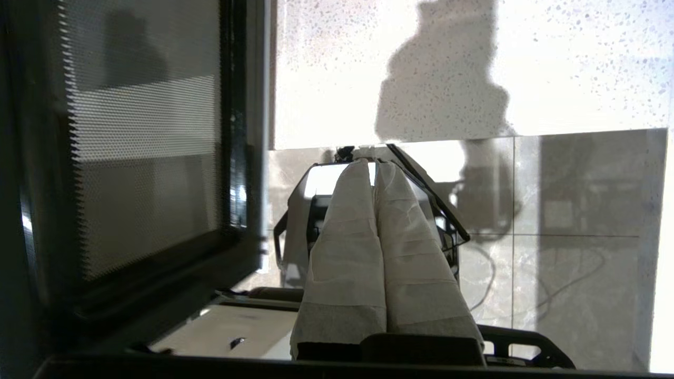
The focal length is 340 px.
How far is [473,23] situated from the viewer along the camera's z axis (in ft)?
1.037

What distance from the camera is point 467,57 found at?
323 mm

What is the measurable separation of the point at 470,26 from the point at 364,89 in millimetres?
116

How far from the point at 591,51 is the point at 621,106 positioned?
54 millimetres

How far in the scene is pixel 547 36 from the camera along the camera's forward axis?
11.79 inches

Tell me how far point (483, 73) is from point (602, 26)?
0.098 metres

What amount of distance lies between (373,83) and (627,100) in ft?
0.745

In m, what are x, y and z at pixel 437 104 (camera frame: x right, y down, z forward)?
(0.099, -0.087, 0.341)

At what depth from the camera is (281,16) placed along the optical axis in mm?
374

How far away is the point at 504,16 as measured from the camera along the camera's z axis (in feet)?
1.006

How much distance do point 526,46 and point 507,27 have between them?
0.024 m

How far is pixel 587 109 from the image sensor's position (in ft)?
0.991

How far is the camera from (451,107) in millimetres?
338

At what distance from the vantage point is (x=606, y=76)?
0.292 m

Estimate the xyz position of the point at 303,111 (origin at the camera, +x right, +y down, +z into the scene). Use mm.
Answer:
(-40, -91, 389)

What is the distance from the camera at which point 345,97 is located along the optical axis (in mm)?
370

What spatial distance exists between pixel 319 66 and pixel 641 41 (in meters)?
0.286

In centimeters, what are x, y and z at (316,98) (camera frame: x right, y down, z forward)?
(-2.5, -10.4, 38.1)
